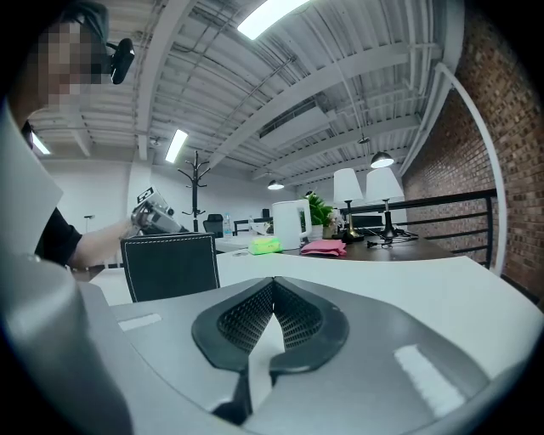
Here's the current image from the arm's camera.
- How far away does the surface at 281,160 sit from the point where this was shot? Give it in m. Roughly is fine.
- 3.84 metres from the camera.
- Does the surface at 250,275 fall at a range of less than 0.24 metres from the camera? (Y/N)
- N
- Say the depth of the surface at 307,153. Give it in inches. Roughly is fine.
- The surface at 307,153 sits about 132 inches away.
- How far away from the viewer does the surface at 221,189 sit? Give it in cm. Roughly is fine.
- Estimated at 377 centimetres.
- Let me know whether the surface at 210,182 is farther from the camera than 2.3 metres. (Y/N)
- Y
